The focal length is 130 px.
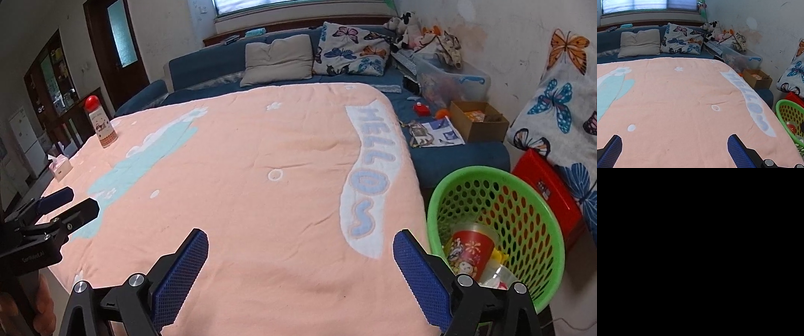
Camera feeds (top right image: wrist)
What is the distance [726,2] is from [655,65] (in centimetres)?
174.7

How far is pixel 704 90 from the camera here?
17.45 inches

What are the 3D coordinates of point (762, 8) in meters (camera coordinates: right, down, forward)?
(0.724, -0.836, 1.151)

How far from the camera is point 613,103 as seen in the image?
319mm

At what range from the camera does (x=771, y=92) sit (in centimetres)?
118.6

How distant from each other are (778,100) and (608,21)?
9.770 ft

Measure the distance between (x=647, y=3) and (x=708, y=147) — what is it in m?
2.794

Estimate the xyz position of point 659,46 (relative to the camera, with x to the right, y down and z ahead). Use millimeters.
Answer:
(-565, -563, 1777)

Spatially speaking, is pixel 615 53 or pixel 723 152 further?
pixel 615 53

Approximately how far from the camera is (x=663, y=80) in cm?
46.7

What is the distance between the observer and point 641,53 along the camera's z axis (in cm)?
158.6

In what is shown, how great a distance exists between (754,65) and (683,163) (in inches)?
52.02

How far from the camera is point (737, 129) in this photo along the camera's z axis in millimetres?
313

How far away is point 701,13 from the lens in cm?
221.9

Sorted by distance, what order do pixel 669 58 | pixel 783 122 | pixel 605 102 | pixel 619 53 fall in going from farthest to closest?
pixel 619 53 > pixel 669 58 > pixel 783 122 > pixel 605 102

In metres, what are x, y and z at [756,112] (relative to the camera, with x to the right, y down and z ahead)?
(0.182, 0.083, 0.389)

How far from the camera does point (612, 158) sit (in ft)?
0.230

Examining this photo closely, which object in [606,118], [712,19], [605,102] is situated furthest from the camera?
[712,19]

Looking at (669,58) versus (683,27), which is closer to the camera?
(669,58)

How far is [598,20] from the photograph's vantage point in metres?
1.666

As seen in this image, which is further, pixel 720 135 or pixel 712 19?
pixel 712 19

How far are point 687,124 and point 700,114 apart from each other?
51 mm

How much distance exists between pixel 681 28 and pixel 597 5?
1661 mm
